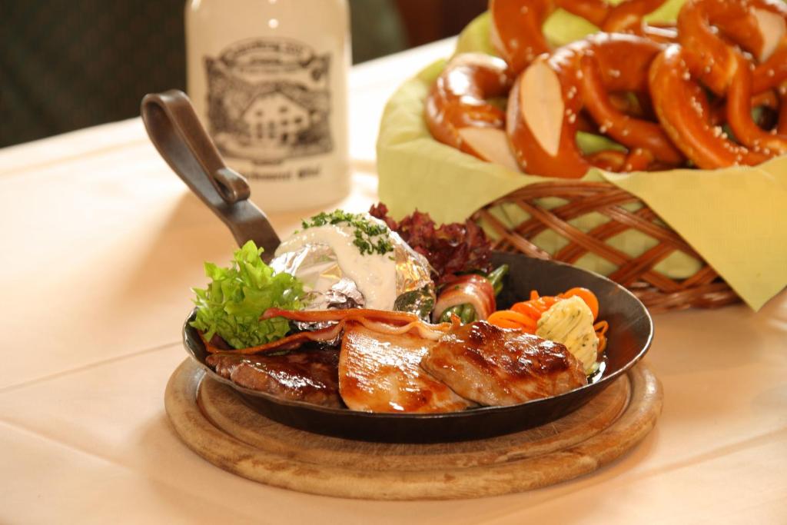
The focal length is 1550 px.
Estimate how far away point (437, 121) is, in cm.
100.2
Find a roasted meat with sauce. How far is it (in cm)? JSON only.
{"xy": [501, 365], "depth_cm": 72.2}
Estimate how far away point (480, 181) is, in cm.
93.1
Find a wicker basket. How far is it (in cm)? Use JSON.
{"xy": [596, 237], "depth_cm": 91.2}
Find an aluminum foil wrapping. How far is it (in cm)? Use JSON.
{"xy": [347, 290], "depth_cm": 81.2}
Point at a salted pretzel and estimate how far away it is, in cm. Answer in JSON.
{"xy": [588, 93], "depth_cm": 99.5}
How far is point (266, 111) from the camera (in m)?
1.056
